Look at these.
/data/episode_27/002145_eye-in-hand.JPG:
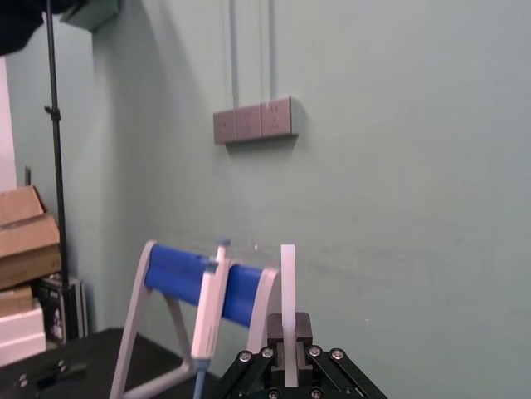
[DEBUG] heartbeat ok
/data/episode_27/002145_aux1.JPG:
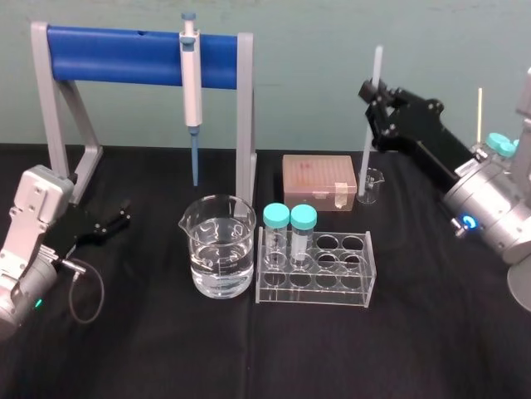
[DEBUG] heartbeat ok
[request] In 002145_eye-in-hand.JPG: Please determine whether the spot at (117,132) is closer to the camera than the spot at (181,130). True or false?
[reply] false
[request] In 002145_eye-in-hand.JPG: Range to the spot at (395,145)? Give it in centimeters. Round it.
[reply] The estimated depth of the spot at (395,145) from the camera is 65 centimeters.
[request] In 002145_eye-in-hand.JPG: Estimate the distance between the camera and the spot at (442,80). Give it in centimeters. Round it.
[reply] Relative to the camera, the spot at (442,80) sits at a depth of 60 centimeters.
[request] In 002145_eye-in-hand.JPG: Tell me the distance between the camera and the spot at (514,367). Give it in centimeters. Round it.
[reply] Along the camera's viewing axis, the spot at (514,367) is 56 centimeters out.
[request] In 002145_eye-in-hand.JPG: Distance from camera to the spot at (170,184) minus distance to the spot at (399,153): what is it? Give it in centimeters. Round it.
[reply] Measured from the camera, the spot at (170,184) sits behind the spot at (399,153) by 47 centimeters.
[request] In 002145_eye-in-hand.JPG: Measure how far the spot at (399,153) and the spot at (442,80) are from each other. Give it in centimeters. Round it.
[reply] A string stretched from the spot at (399,153) to the spot at (442,80) would measure 15 centimeters.
